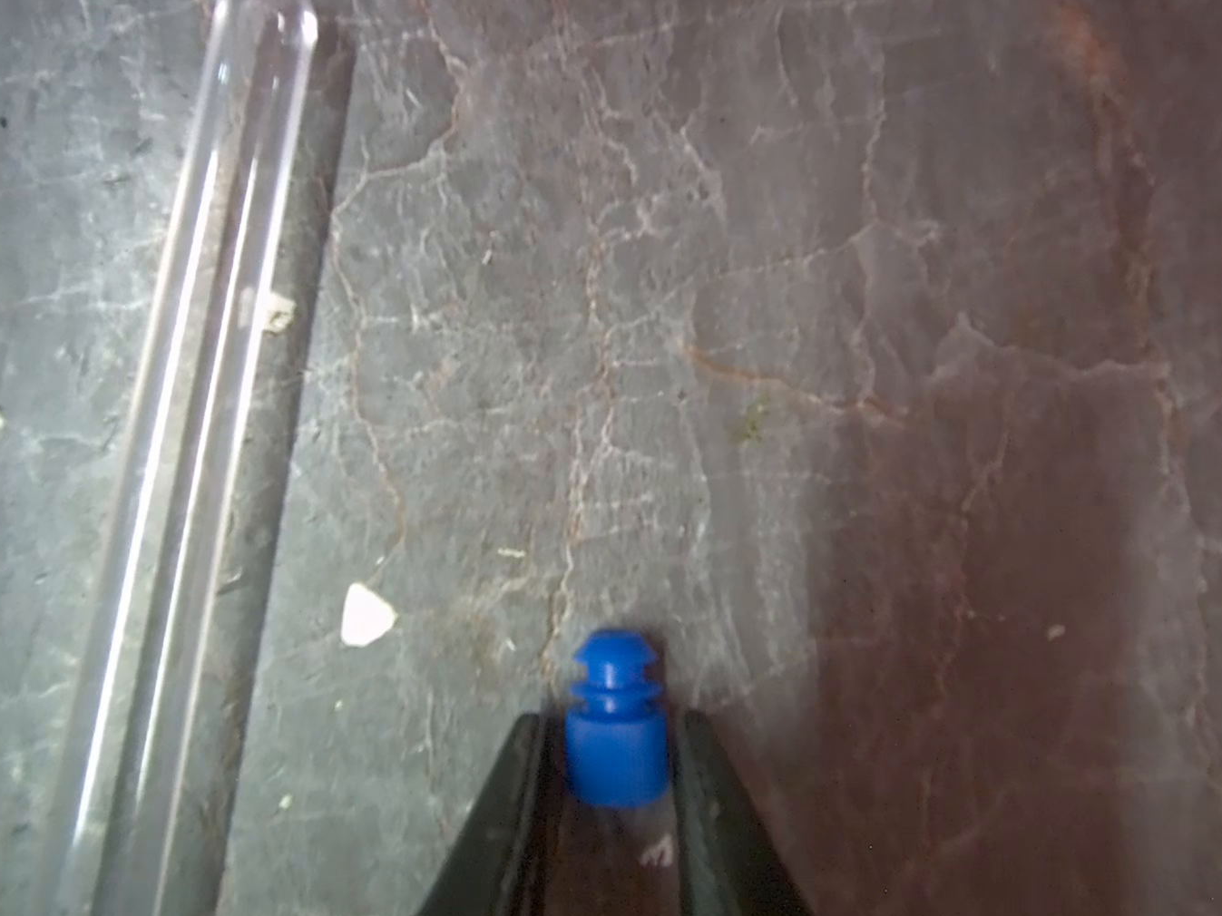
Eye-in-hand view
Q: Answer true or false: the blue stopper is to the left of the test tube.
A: False.
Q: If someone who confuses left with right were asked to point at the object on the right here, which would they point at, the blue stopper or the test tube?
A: The test tube.
